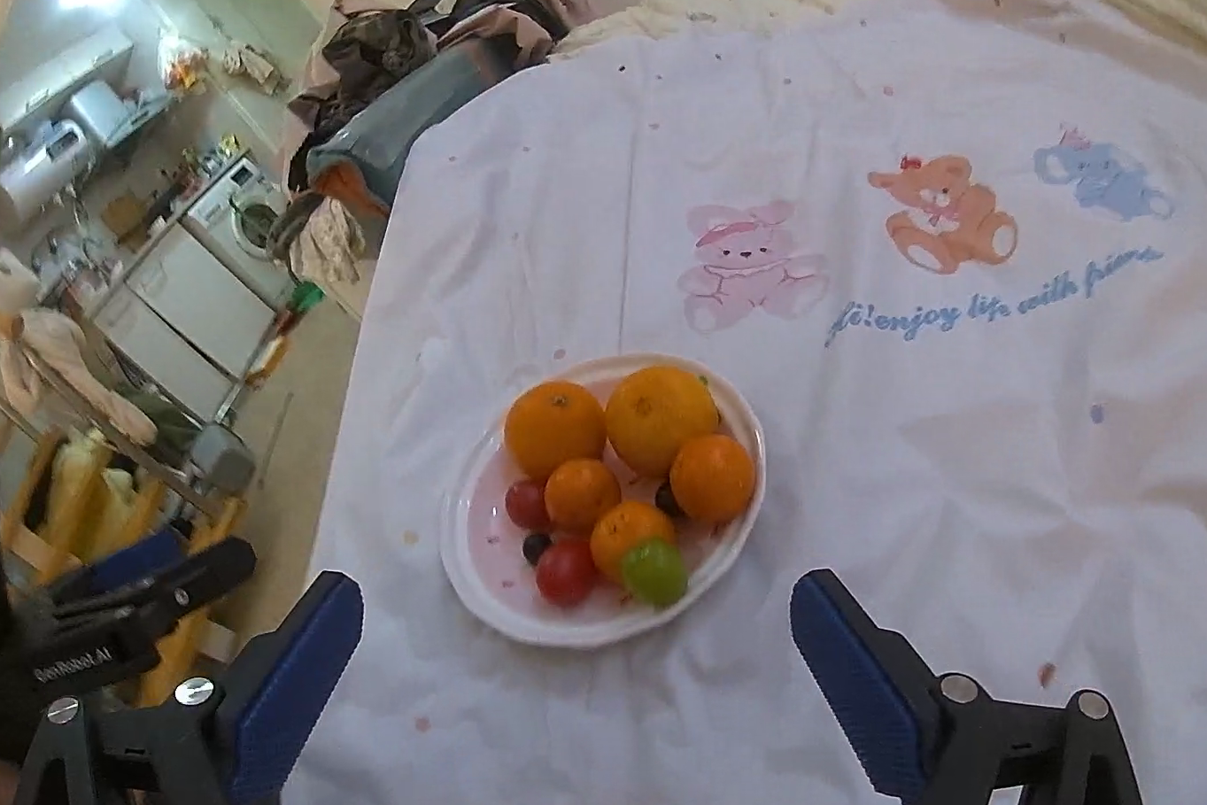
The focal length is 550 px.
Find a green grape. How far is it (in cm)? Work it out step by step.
Pixel: (654, 571)
Endpoints: (622, 585), (685, 565)
Size in the image = √((685 − 622)² + (585 − 565)²) = 66 px
Physical size ≈ 3.0 cm
Depth = focal length × physical size ÷ size in the image = 550 × 3.0 ÷ 66 = 25.0 cm
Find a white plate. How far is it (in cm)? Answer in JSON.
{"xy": [738, 543], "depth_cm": 24.3}
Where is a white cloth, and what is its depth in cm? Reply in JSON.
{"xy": [995, 506], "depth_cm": 19.9}
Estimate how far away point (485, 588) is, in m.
0.298
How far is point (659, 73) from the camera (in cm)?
61.9
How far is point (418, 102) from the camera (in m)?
0.613
